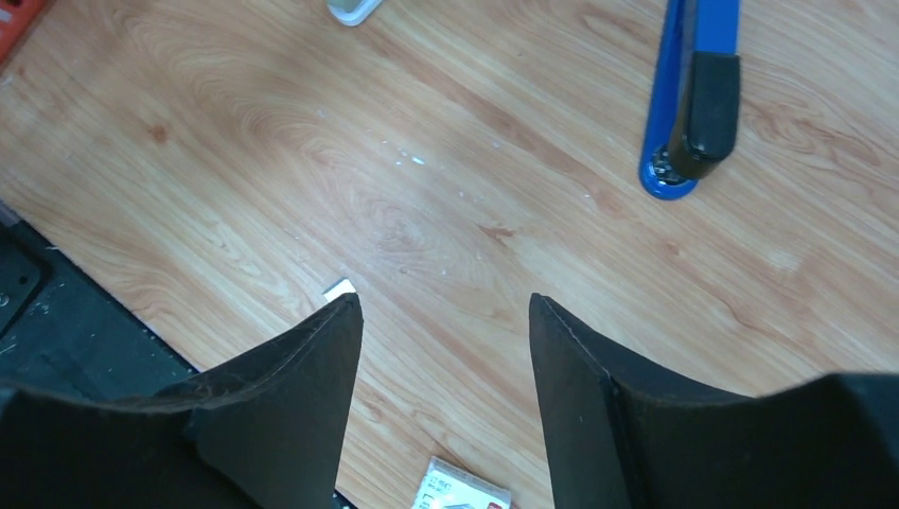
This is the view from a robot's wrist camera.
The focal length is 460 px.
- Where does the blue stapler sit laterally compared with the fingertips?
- 0.137 metres to the right.
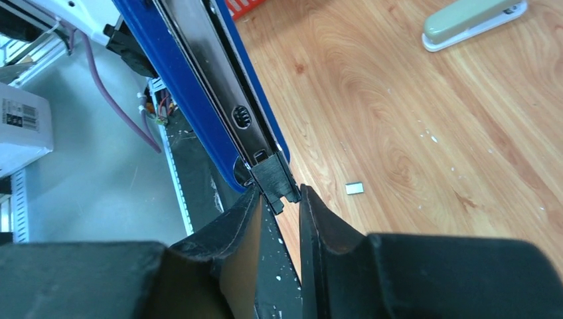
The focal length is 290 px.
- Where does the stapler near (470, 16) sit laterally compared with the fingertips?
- 0.207 metres to the right.
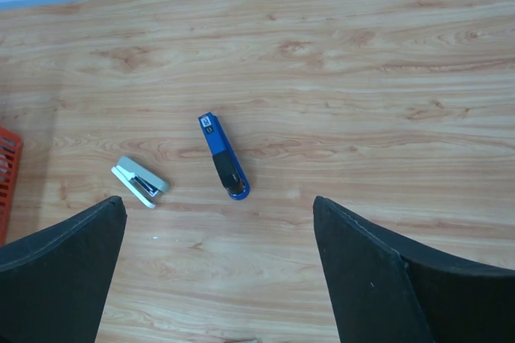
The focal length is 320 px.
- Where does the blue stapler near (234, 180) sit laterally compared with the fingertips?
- 0.028 metres to the right.
